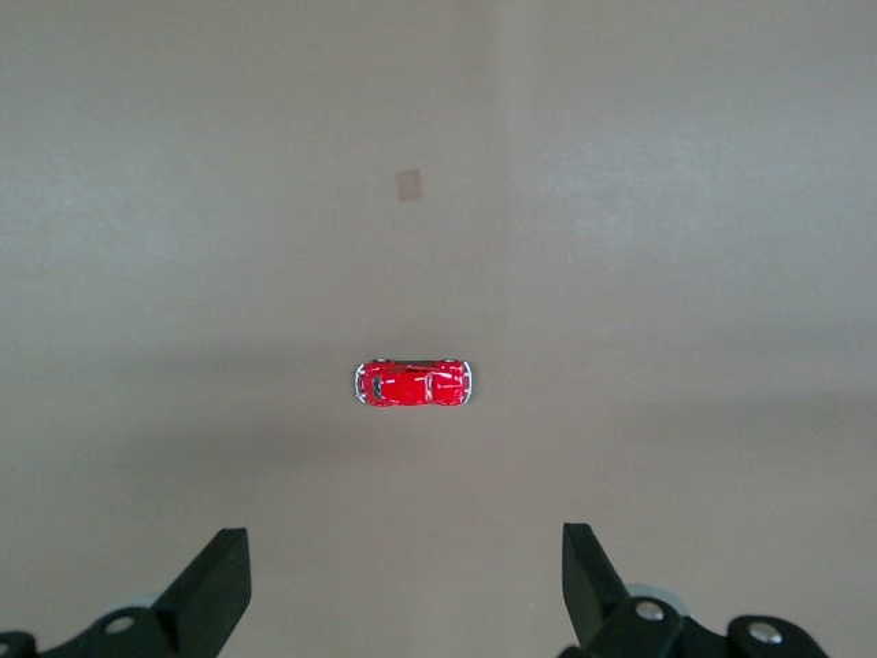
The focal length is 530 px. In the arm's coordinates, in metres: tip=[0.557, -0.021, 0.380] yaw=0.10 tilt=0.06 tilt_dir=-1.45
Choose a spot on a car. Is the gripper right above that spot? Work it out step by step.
Car: at (385, 383)
Going straight down, the gripper lands at: (432, 339)
Offset right in the image ≈ -0.047 m
Offset up in the image ≈ -0.038 m
Image right, in the arm's axes = (cos(yaw), sin(yaw)) = (cos(0.10), sin(0.10)) = (0.995, 0.100)
Image up, in the arm's axes = (-sin(yaw), cos(yaw)) = (-0.100, 0.995)
Move = offset right · image right + offset up · image up = -0.047 · (0.995, 0.100) + (-0.038) · (-0.100, 0.995) = (-0.043, -0.043) m
New position = tip + move = (0.557, -0.021) + (-0.043, -0.043) = (0.514, -0.064) m
Length of the move = √((-0.043)² + (-0.043)²) = 0.061 m
Lined up (within 0.02 m)? 0.061 ≥ 0.02, so no
